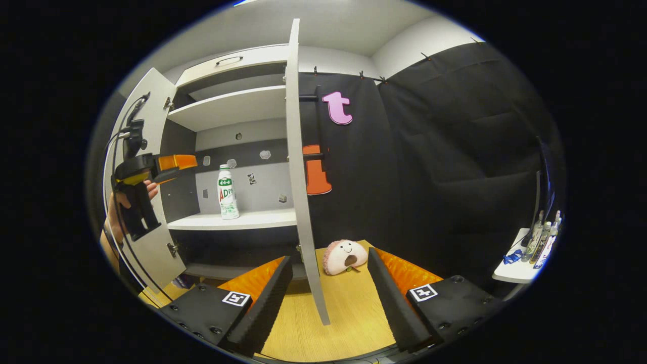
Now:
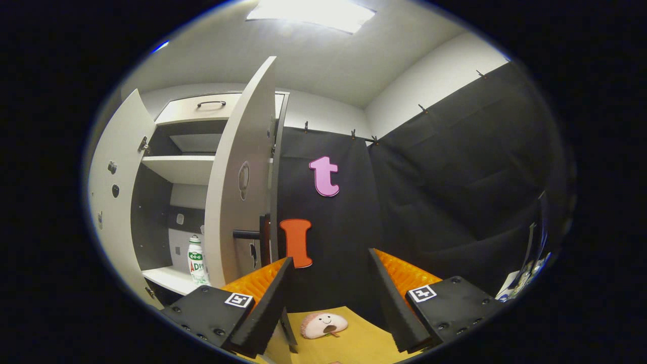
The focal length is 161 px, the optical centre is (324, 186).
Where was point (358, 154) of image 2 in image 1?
[367, 91]
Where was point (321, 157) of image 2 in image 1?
[332, 92]
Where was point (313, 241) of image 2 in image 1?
[332, 166]
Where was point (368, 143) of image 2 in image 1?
[377, 82]
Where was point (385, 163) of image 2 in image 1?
[395, 98]
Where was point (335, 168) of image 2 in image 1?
[347, 101]
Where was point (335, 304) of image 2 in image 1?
[355, 235]
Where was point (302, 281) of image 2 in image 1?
[322, 209]
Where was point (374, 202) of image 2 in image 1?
[386, 133]
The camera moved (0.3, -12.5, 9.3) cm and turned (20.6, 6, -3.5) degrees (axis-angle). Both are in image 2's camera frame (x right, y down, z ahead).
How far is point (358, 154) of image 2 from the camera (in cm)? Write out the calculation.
Match in image 1: (367, 91)
Lens distortion: too large to triangulate
Depth by eye: about 112.0 cm
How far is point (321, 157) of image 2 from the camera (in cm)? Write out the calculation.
Match in image 1: (332, 92)
Lens distortion: too large to triangulate
Depth by eye: about 98.9 cm
